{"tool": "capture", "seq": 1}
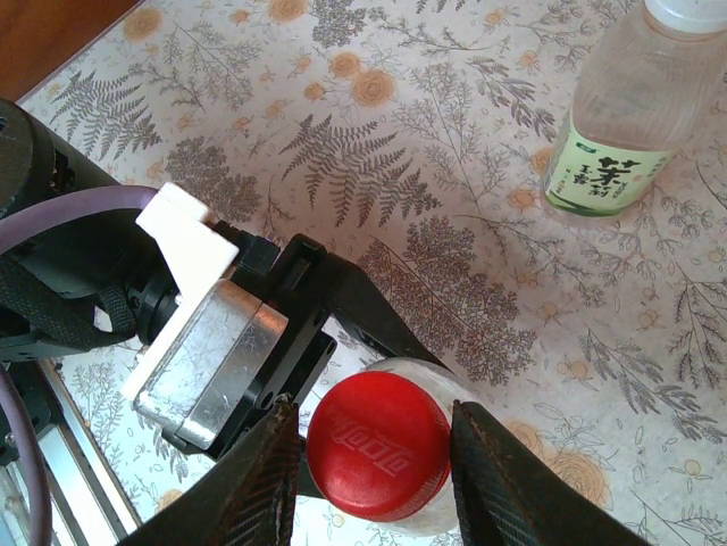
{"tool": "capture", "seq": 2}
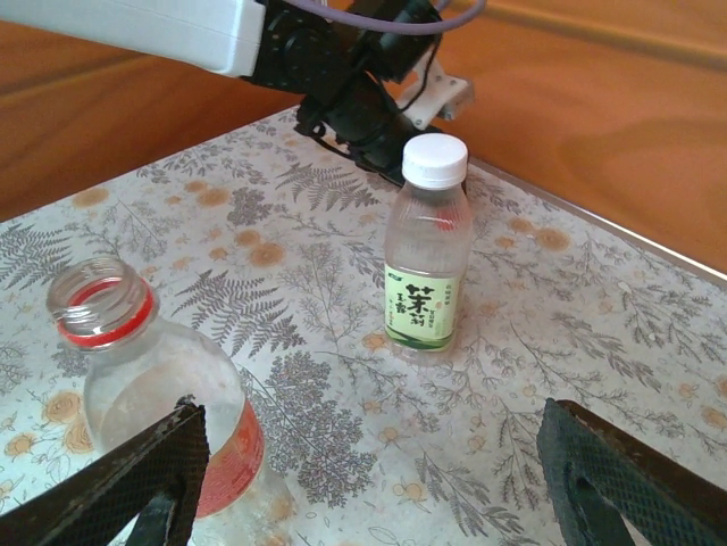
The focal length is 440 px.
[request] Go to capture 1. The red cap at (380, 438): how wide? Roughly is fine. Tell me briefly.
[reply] Somewhere near 3 cm.
